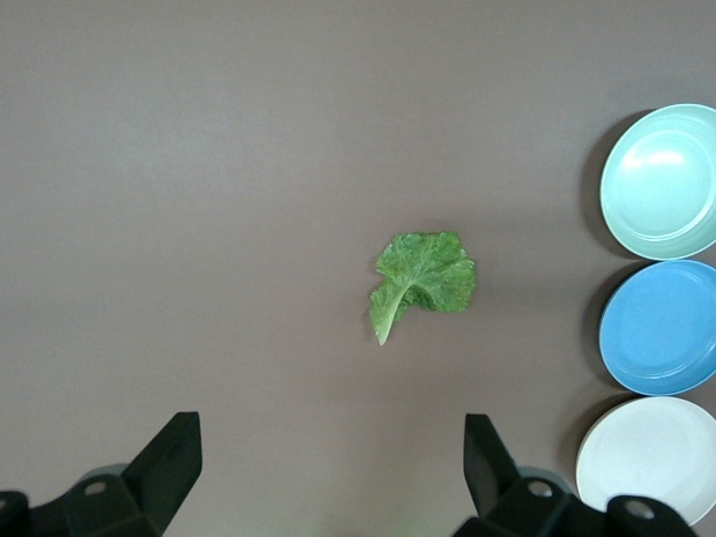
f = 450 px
Question: Checking: how far is pixel (373,245) from my camera right now (centimetres)? Leave out the unit.
Answer: 59.9

Question: Does pixel (24,128) appear deeper in the image than pixel (353,456)?
Answer: No

Question: Depth reading at pixel (214,214) (centimetres)? Leave out the unit.
Answer: 58.2

Question: what's the real distance pixel (214,214) to pixel (353,456)
Give it in centimetres. Leave out the unit.
Answer: 40.0

Question: Estimate how far from the lens pixel (663,437) is. Give it in centimetres. Leave out the unit.
Answer: 66.0

